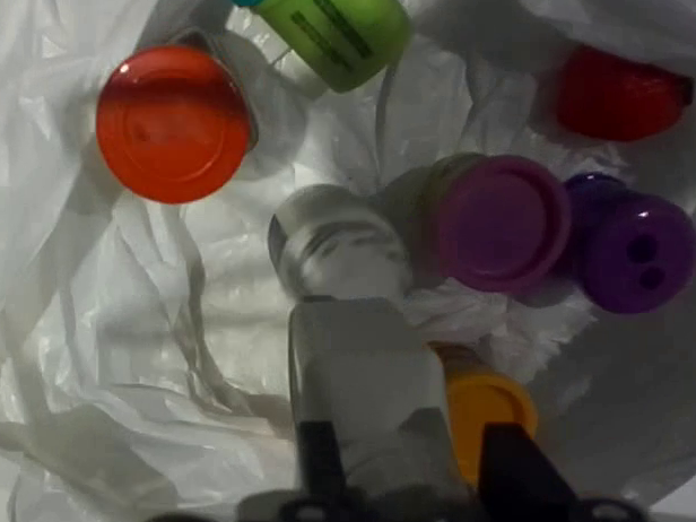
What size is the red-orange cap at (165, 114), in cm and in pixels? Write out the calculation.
True span ≈ 4.3 cm
Endpoints: (130, 56), (212, 192)
Apparent span = sqrt((212 - 130)^2 + (192 - 56)^2) = 159 px
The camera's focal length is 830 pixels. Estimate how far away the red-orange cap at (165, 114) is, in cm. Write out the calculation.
Distance from the camera = focal length * true span / apparent span = 830 * 4.3 / 159 = 22.4 cm
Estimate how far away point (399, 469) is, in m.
0.171
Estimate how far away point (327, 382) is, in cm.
19.7
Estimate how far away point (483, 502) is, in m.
0.166
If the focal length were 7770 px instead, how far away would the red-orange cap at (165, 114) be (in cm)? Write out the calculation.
Distance from the camera = focal length * true span / apparent span = 7770 * 4.3 / 159 = 210.1 cm
